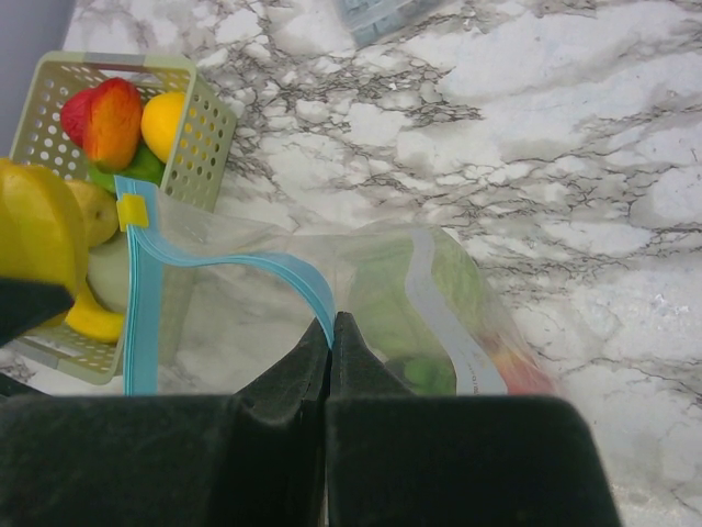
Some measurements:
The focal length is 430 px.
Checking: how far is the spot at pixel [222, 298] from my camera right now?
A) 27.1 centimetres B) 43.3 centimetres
B
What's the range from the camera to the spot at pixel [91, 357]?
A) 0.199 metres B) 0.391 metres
B
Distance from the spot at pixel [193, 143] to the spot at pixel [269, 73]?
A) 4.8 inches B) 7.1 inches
A
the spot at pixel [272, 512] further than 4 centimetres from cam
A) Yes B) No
A
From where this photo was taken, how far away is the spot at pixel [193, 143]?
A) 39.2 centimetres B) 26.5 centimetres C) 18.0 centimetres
A
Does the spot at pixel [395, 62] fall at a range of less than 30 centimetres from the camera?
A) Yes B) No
B
